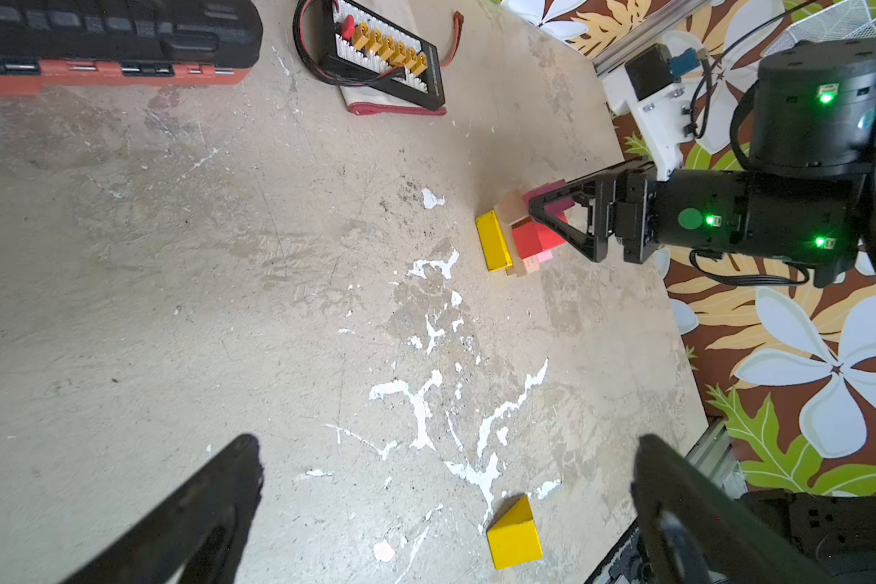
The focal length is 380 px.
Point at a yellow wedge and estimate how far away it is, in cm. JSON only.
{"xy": [515, 536], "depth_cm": 31.4}
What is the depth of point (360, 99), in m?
0.348
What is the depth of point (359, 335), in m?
0.296
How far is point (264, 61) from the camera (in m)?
0.311
